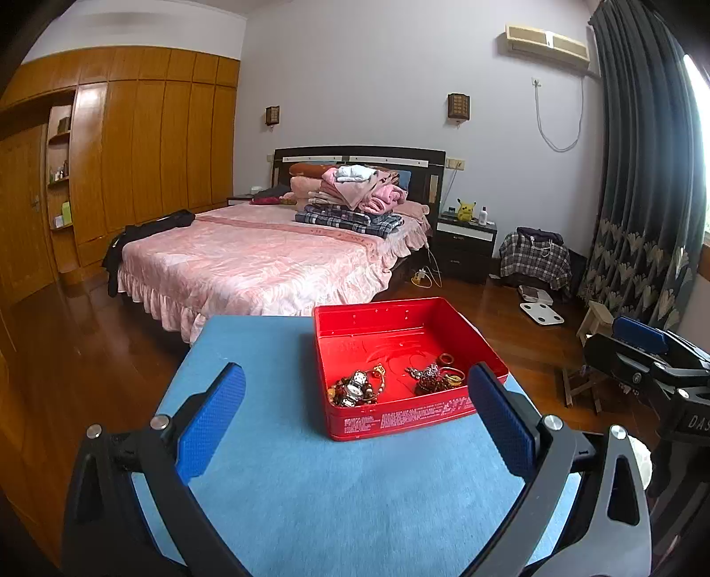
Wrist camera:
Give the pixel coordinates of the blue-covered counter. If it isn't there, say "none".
(355,488)

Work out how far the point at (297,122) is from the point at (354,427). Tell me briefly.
They're about 322.1 cm apart.

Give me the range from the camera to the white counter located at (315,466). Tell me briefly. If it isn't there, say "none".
none

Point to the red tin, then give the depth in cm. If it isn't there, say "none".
(410,350), 47.1 cm

